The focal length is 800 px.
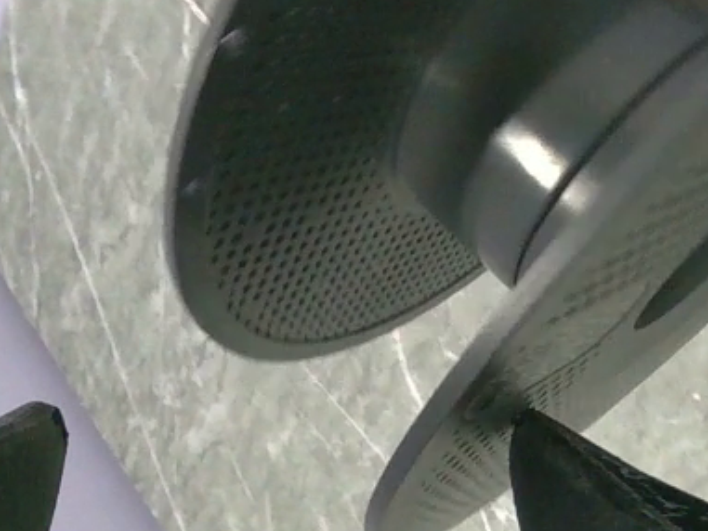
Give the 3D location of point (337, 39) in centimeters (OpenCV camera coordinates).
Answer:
(-0.3, -3.8, 14.0)

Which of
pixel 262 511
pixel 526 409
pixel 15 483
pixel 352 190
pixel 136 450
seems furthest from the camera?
pixel 136 450

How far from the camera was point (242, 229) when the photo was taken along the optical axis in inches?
6.19

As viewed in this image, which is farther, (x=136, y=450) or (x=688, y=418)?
(x=136, y=450)

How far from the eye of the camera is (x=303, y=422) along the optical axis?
410 millimetres

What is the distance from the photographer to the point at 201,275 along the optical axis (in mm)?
159

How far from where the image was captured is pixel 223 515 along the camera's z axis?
0.465 meters

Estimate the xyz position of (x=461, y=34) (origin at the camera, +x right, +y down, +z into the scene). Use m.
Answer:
(0.021, -0.044, 0.159)

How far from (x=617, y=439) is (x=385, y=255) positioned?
0.156m

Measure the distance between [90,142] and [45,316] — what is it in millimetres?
142

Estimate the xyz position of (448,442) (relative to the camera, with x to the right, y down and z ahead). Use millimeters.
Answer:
(15, 29, 130)

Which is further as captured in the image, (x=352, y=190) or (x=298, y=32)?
(x=352, y=190)

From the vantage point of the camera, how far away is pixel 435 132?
16.6cm

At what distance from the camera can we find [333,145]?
0.158 meters

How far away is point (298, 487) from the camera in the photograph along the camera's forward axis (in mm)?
420

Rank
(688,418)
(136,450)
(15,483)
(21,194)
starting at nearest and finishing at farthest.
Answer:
(15,483) < (688,418) < (136,450) < (21,194)

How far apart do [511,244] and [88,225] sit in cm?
40.4

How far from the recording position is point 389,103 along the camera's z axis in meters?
0.160

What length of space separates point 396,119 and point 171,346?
0.338m

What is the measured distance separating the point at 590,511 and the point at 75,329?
0.490 metres

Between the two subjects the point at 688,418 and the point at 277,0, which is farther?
the point at 688,418

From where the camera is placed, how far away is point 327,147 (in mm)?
157

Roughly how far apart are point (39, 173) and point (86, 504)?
22.5 cm
